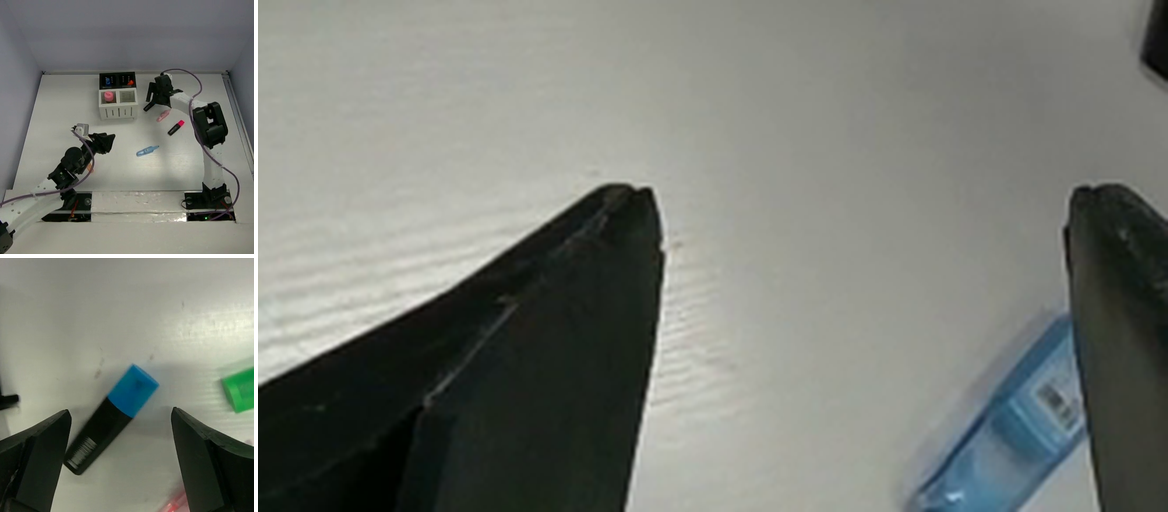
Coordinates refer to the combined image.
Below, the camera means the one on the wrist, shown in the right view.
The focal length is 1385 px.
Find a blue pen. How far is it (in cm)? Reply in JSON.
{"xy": [1004, 446], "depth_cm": 34.8}
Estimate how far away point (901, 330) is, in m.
0.363
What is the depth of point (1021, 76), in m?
0.440
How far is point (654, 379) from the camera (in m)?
0.319
